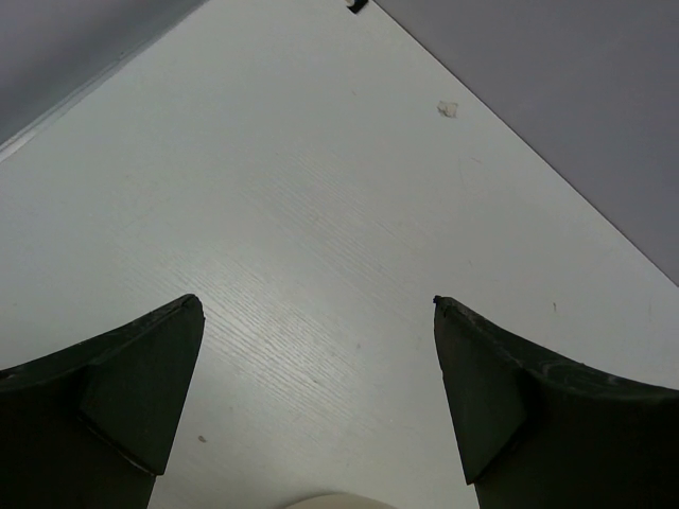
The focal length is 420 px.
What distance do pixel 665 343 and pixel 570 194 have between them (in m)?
0.231

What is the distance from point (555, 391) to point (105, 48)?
0.450m

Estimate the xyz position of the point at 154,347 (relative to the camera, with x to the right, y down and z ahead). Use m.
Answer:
(-0.046, 0.023, 0.109)

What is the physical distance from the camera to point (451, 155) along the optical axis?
0.483 meters

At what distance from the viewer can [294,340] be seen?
365 mm

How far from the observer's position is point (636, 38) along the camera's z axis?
0.390 metres

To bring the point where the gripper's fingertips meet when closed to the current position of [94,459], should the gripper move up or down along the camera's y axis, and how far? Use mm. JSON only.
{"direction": "down", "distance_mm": 23}

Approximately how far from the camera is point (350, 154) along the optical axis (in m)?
0.434

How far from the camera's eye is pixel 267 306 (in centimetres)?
36.4

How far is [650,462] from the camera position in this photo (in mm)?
53

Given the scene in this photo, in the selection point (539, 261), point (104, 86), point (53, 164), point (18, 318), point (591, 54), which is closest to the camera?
point (18, 318)

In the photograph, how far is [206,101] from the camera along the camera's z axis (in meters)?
0.390

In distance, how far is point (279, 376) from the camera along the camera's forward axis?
13.89 inches

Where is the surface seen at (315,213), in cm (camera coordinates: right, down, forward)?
(-1.5, -4.3, 40.2)

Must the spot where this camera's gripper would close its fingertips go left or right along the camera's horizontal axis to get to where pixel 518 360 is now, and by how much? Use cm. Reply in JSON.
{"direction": "right", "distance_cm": 4.5}

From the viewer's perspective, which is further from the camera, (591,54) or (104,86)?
(591,54)

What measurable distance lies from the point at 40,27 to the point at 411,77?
364 mm

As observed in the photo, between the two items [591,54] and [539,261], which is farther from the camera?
[539,261]

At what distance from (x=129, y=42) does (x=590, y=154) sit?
52.2 cm

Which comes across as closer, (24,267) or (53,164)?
(24,267)

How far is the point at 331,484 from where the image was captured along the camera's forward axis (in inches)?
13.65

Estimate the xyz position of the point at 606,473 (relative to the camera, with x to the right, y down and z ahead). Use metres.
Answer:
(0.040, 0.031, 0.060)

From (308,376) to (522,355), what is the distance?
0.290 metres

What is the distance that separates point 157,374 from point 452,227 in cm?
39.6

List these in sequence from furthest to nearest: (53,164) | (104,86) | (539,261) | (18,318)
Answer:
(539,261), (104,86), (53,164), (18,318)

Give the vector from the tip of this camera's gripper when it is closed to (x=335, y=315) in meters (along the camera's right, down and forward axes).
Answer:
(0.009, 0.036, 0.235)

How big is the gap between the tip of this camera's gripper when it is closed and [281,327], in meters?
0.222
